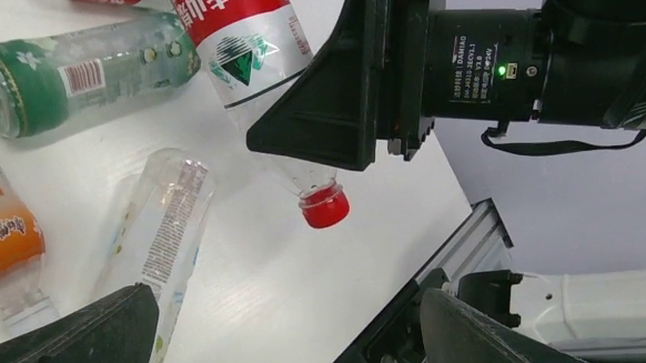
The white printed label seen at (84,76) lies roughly 30cm from the fingertips.
